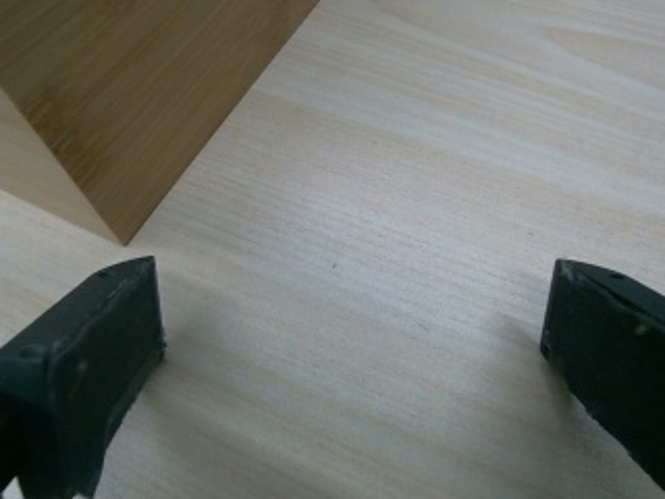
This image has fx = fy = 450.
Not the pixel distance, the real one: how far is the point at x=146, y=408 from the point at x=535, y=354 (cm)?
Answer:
The distance is about 8.5cm.
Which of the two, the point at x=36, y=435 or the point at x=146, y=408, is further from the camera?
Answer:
That would be the point at x=146, y=408.
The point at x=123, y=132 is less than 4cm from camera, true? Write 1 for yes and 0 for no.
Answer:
0
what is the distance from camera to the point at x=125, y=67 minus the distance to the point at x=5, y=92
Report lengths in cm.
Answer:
2.1cm.
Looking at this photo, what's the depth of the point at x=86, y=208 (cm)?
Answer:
The point at x=86, y=208 sits about 9.7cm away.
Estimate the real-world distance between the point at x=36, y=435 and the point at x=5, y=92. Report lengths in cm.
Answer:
Roughly 5.1cm.
